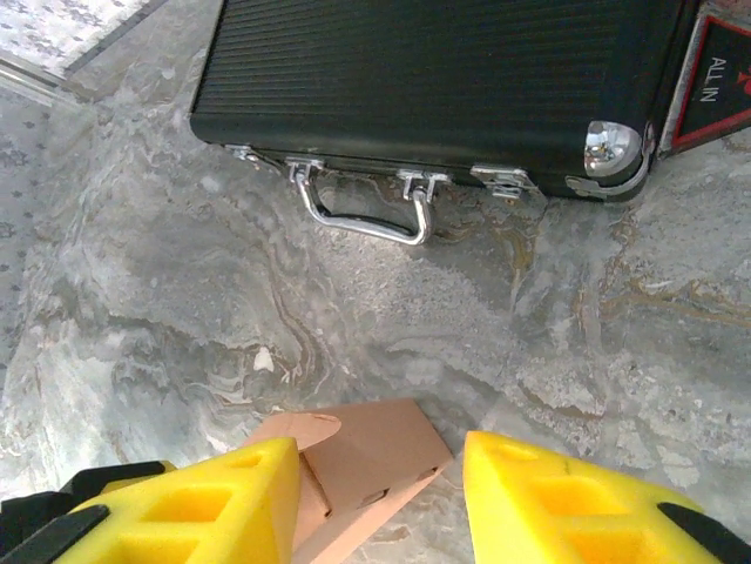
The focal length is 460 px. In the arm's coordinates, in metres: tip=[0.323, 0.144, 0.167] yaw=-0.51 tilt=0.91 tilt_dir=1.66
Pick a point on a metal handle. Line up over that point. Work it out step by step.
Metal handle: pixel (303, 170)
Where the gripper would land: (570, 425)
Error right in the picture ~ -0.137 m
Error up in the picture ~ 0.159 m
Picture right, in the arm's axes = (cos(yaw), sin(yaw)) = (cos(-0.51), sin(-0.51)) = (0.873, -0.488)
Picture up, in the arm's axes = (-sin(yaw), cos(yaw)) = (0.488, 0.873)
Move = error right * picture right + error up * picture up = -0.137 * (0.873, -0.488) + 0.159 * (0.488, 0.873) = (-0.042, 0.206) m
Goal = tip + move = (0.323, 0.144) + (-0.042, 0.206) = (0.281, 0.350) m
Distance to move = sqrt((-0.042)**2 + 0.206**2) = 0.210 m
Lined up to begin with (within 0.02 m)? 0.210 >= 0.02, so no
